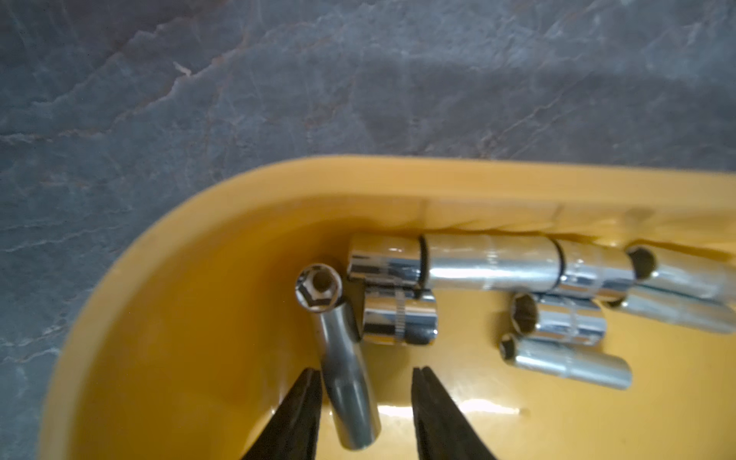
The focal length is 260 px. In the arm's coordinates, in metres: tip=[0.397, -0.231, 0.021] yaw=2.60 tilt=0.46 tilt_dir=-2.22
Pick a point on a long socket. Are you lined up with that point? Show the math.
Long socket: at (318, 288)
Going straight down, the gripper lands at: (365, 378)
Offset right in the image: about -0.017 m
Offset up in the image: about 0.033 m
Image right, in the arm's axes = (cos(yaw), sin(yaw)) = (cos(2.60), sin(2.60)) = (-0.857, 0.516)
Image up, in the arm's axes = (-sin(yaw), cos(yaw)) = (-0.516, -0.857)
Move = offset right * image right + offset up * image up = -0.017 * (-0.857, 0.516) + 0.033 * (-0.516, -0.857) = (-0.002, -0.037) m
New position = tip + move = (0.397, -0.231) + (-0.002, -0.037) = (0.395, -0.268) m
Distance to move = sqrt((-0.002)^2 + (-0.037)^2) = 0.037 m
Lined up (within 0.02 m)? 0.037 >= 0.02, so no
